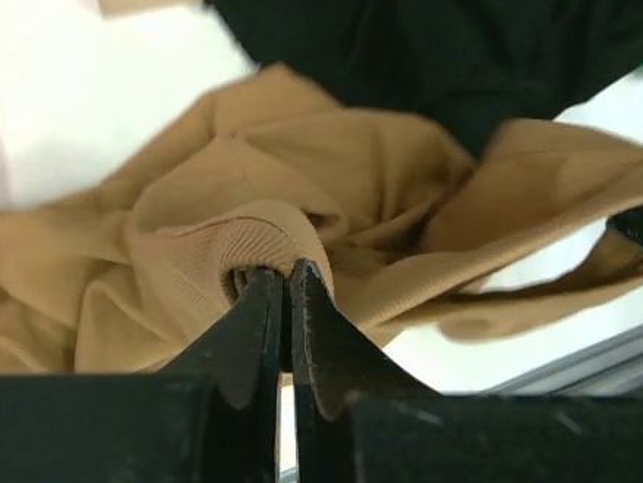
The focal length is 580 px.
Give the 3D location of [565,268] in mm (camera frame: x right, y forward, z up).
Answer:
(170, 414, -18)

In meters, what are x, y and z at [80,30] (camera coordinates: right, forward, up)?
(-0.140, 0.317, 0.122)

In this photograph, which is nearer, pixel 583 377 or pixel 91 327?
pixel 91 327

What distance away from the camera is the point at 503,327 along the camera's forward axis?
28.5cm

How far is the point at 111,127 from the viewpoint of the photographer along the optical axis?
31.8 centimetres

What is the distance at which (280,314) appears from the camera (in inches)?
4.29

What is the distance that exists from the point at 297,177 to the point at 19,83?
0.165m

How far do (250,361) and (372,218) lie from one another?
0.869 feet

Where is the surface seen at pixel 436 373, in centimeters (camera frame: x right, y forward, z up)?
(7.2, 37.4, -8.3)

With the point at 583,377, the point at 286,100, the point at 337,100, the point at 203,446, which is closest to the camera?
the point at 203,446

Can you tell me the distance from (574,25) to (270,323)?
1.243ft

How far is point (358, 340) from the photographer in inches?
3.74

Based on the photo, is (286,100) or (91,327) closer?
(91,327)

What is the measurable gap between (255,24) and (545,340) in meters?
0.284

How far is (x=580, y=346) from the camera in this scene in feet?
1.357

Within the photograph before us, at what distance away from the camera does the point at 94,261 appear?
0.903 ft

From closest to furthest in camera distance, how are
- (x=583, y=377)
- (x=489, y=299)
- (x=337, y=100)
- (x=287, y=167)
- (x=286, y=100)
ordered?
(x=489, y=299) → (x=287, y=167) → (x=286, y=100) → (x=337, y=100) → (x=583, y=377)

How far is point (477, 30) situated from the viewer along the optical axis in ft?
1.200

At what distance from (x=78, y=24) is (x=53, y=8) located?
0.016m

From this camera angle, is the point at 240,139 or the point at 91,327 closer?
the point at 91,327

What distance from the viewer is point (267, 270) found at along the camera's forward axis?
0.140 metres

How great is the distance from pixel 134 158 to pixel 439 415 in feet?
1.018

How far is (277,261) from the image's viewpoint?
14.7 cm
